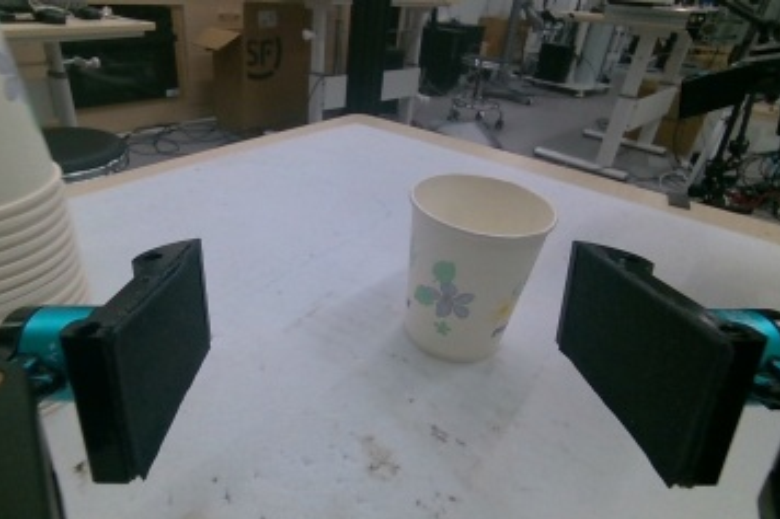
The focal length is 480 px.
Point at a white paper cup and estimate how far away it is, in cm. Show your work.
Location: (483, 220)
Edges: (475, 359), (485, 177)
Apparent size = √((485 - 475)² + (359 - 177)²) = 182 px
Real size ≈ 9.6 cm
Distance from the camera = focal length × real size / apparent size = 480 × 9.6 / 182 = 25.3 cm
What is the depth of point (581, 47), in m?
4.70
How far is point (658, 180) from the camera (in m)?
2.43
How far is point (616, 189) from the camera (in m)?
0.52
